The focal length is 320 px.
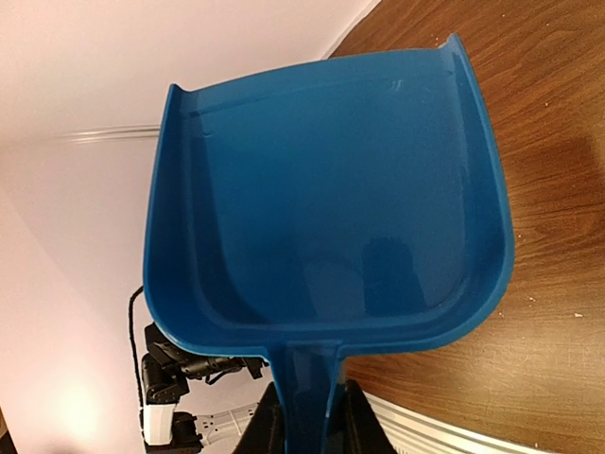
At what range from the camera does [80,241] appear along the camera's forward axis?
2.354ft

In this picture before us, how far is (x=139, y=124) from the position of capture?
0.802 m

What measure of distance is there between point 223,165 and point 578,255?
335mm

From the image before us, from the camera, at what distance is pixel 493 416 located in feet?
1.080

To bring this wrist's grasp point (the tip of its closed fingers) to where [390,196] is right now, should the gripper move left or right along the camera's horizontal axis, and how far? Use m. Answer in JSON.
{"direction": "right", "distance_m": 0.027}

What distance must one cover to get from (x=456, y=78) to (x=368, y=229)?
0.069 m

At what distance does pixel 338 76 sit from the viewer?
12.0 cm

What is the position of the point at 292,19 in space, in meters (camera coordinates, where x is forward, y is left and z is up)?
(0.532, 0.029, 0.397)

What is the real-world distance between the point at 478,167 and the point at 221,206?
0.093 meters

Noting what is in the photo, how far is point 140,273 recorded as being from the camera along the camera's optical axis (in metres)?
0.777

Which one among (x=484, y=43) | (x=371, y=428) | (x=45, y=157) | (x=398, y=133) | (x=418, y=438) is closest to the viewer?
(x=371, y=428)

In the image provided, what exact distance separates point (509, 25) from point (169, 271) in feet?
1.349

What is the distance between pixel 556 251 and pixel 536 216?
1.75 inches

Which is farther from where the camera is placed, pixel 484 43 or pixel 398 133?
pixel 484 43

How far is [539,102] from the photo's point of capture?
10.36 inches

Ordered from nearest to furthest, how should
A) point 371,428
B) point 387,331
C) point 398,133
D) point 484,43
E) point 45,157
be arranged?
point 371,428, point 387,331, point 398,133, point 484,43, point 45,157

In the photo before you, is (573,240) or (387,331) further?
(573,240)

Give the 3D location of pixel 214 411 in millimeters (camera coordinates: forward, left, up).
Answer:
(765, 260, -520)

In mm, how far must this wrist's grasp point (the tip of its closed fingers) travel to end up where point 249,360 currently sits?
361

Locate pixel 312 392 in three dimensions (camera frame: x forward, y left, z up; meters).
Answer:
(0.076, -0.001, -0.044)

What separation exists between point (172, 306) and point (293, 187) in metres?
0.060

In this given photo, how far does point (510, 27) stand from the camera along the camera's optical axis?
269mm

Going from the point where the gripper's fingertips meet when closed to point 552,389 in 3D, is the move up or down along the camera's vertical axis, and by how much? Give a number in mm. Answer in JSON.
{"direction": "down", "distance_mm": 134}

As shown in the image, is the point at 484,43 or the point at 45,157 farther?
the point at 45,157

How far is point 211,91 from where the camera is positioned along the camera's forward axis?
0.130 m

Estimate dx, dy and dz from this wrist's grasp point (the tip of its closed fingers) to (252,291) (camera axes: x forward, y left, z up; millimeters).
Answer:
(20, 21, 31)

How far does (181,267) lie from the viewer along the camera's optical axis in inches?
4.43
